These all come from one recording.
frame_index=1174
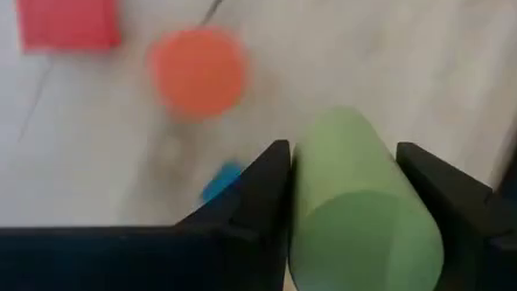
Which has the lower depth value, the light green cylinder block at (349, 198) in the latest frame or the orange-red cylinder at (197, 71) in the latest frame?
The light green cylinder block

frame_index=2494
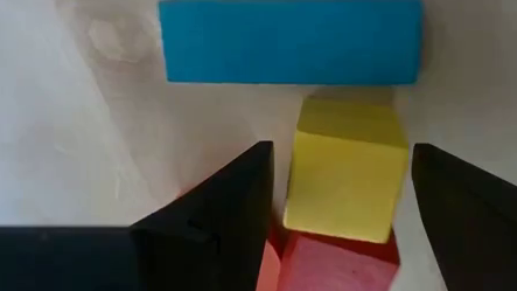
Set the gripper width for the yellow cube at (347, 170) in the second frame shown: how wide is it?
3.0 cm

